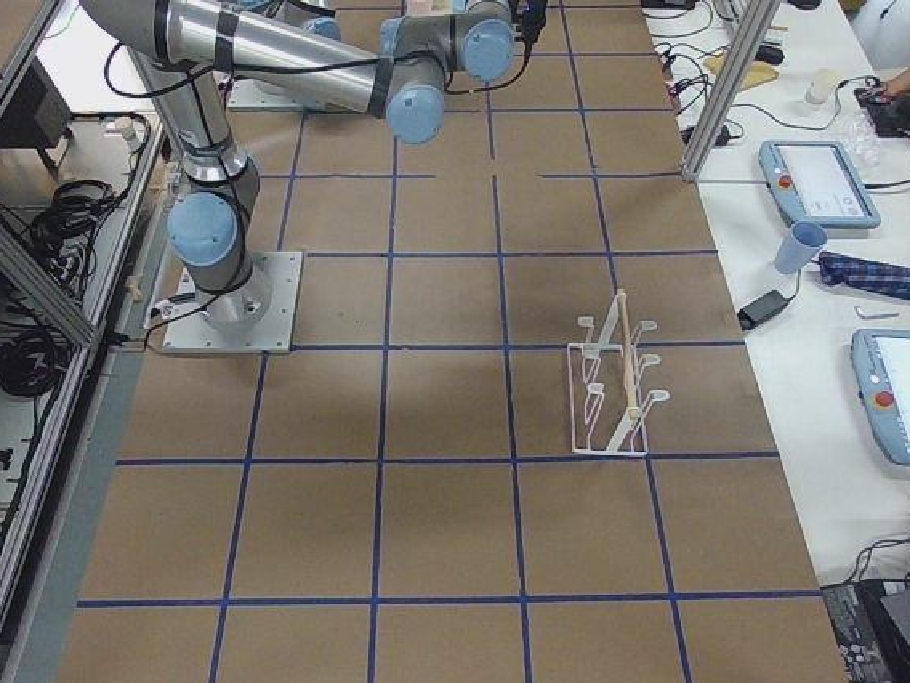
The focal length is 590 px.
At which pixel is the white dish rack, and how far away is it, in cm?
(612, 406), 110.7 cm
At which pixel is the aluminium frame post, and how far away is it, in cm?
(748, 36), 110.7 cm
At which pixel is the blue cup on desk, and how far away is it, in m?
(803, 241), 1.304 m
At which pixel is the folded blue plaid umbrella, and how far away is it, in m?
(885, 278), 1.307 m
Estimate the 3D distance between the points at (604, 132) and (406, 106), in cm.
89.6
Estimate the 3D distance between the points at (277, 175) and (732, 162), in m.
1.16
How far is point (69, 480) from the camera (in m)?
1.89
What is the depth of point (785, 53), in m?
1.77
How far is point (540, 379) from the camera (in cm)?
114.4
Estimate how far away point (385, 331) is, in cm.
120.2
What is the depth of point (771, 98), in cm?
167.7
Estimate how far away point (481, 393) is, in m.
1.12
